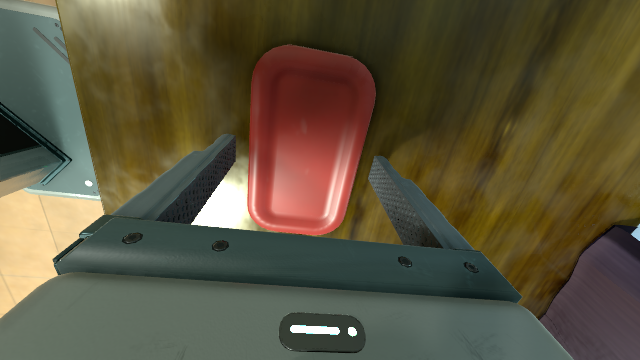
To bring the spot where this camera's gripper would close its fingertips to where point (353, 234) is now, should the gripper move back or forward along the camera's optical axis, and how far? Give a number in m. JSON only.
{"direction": "forward", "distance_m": 0.059}

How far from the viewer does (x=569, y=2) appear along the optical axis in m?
0.19

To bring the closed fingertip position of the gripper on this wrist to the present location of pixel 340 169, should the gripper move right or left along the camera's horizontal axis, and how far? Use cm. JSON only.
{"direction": "right", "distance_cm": 3.1}

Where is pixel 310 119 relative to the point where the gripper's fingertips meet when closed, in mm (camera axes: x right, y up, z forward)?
(5, 31, -14)

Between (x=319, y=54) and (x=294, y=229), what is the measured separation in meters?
0.16

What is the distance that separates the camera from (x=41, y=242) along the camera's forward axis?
3.652ft

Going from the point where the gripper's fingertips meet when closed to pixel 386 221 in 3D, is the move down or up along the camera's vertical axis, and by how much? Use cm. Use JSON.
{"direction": "down", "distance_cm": 6.6}

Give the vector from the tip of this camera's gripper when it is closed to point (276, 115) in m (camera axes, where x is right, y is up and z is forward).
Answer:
(-0.023, 0.033, -0.017)

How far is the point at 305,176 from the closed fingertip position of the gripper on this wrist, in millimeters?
19

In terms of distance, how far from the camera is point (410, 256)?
0.08 meters

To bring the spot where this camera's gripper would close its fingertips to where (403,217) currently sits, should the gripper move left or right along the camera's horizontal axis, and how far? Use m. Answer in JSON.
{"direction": "right", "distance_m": 0.064}

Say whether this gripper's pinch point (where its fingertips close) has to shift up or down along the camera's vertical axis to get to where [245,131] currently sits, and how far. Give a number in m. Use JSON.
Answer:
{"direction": "up", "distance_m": 0.025}

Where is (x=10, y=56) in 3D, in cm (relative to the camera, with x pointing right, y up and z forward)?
(-79.3, 31.6, 59.4)

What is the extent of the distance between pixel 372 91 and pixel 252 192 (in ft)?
0.45

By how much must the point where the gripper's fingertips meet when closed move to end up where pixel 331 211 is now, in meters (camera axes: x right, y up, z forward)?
(0.024, -0.051, 0.027)

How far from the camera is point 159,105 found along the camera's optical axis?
0.20 metres

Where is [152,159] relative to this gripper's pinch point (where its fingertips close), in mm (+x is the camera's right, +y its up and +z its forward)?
(-145, 0, 11)

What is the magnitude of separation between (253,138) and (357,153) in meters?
0.09

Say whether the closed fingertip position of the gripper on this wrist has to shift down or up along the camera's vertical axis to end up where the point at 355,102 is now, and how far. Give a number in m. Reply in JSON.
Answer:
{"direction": "up", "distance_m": 0.043}

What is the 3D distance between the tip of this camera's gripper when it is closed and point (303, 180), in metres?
0.02
